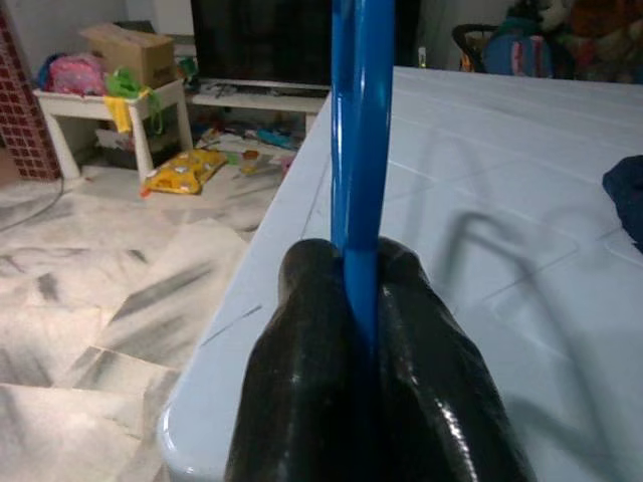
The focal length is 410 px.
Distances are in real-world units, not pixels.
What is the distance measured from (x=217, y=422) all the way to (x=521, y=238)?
0.701 ft

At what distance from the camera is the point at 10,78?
4.982 feet

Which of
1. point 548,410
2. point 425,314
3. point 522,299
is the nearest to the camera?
point 425,314

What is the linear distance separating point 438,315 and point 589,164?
40.3 centimetres

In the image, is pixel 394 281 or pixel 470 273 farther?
pixel 470 273

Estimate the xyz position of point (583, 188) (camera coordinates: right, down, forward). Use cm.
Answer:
(21.3, -4.5, 33.6)

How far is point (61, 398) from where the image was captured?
2.987 ft

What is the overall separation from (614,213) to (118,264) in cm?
133.5

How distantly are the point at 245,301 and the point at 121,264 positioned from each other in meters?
1.269

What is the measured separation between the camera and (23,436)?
2.768 ft

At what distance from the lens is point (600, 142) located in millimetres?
451

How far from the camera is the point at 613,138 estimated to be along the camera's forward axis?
0.465m

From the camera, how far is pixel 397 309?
6.8 centimetres

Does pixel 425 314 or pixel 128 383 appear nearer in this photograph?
pixel 425 314

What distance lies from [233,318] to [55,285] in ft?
4.206

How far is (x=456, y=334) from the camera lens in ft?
0.212

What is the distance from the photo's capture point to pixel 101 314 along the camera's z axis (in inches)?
44.09

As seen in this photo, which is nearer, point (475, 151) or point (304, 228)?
point (304, 228)

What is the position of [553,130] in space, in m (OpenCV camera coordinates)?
(0.267, -0.133, 0.478)

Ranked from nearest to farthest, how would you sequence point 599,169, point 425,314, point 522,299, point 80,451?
1. point 425,314
2. point 522,299
3. point 599,169
4. point 80,451

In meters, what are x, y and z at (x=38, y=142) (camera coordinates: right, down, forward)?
(-1.175, -0.410, 1.647)

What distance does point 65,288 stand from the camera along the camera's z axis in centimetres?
119.6

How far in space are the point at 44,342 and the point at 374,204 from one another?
1.227 meters
